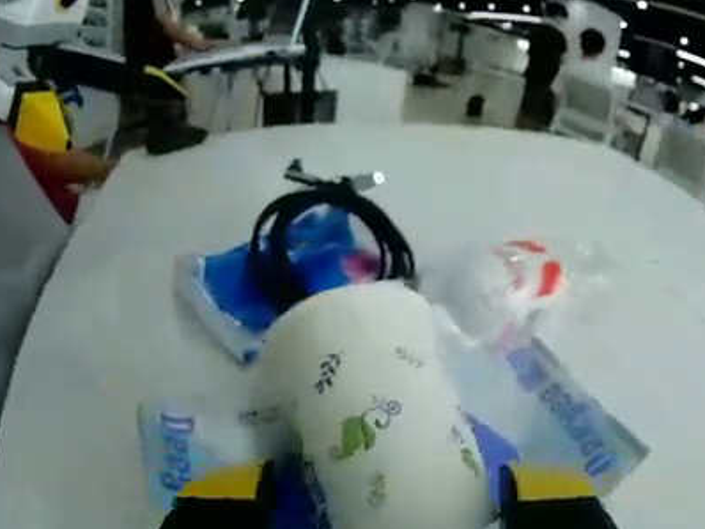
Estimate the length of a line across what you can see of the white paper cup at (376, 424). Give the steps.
True span: about 4.5 cm
Endpoints: (301, 449), (456, 398)
Span in pixels = sqrt((456 - 301)^2 + (449 - 398)^2) = 163 px
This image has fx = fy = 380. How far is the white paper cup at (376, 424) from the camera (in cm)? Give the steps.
Distance = focal length * true span / span in pixels = 380 * 4.5 / 163 = 10.5 cm
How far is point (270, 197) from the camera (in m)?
0.357
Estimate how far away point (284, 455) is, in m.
0.149
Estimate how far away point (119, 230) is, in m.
0.292
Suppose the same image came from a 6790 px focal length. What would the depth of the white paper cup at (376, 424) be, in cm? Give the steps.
Distance = focal length * true span / span in pixels = 6790 * 4.5 / 163 = 187.5 cm
